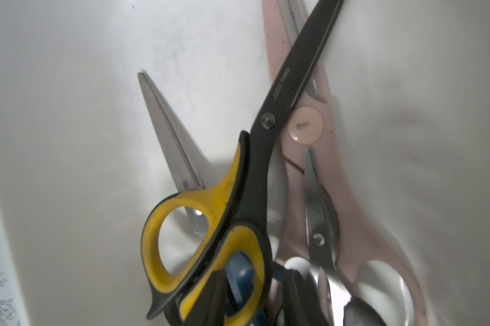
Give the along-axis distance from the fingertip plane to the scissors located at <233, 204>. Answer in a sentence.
The forward distance from the fingertips along the tool axis to the scissors located at <233, 204> is 2.1 cm.
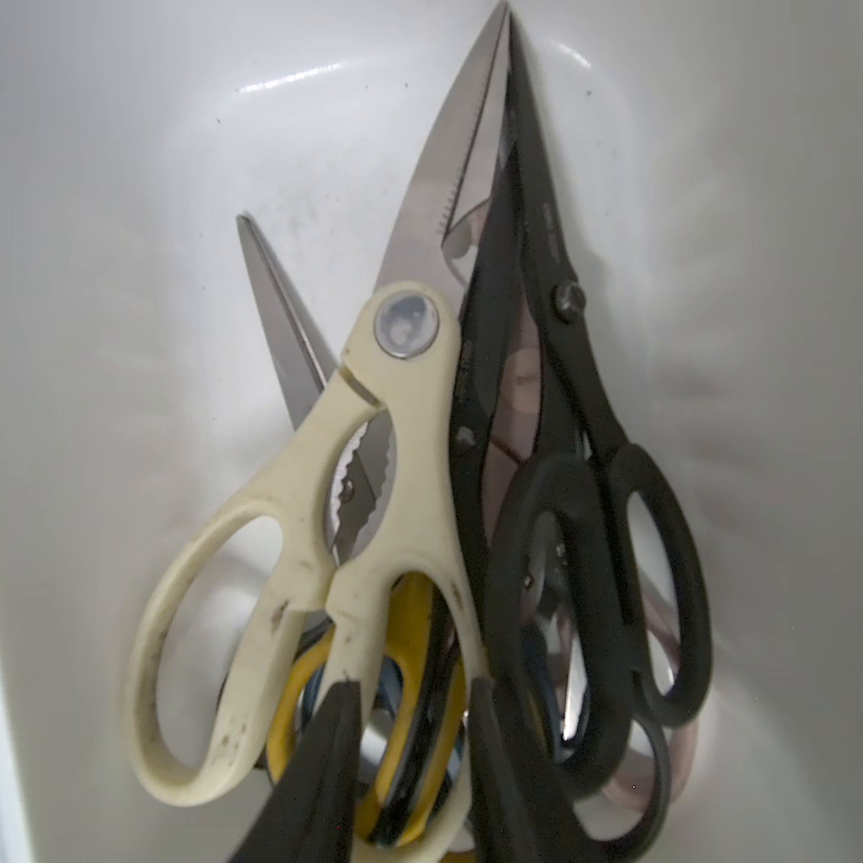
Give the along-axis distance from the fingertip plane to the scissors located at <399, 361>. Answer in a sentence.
The forward distance from the fingertips along the tool axis to the scissors located at <399, 361> is 4.3 cm.
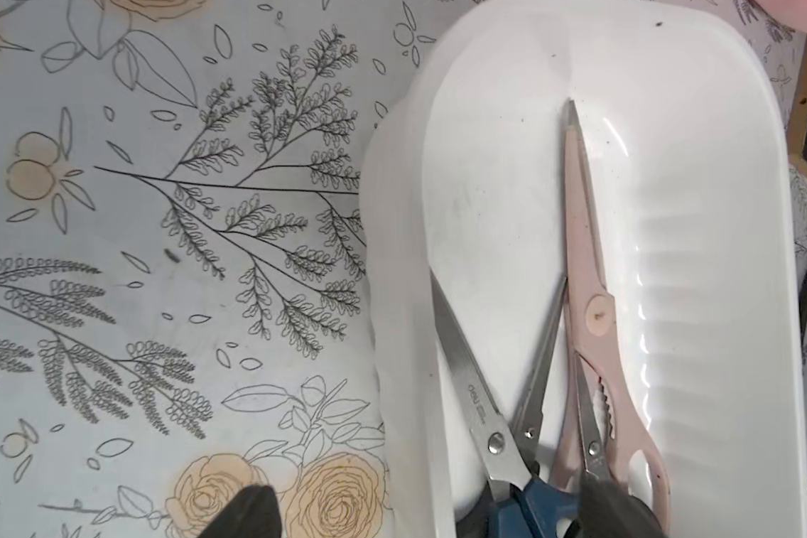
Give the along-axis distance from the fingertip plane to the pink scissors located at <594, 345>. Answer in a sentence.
The forward distance from the fingertips along the tool axis to the pink scissors located at <594, 345> is 10.4 cm.
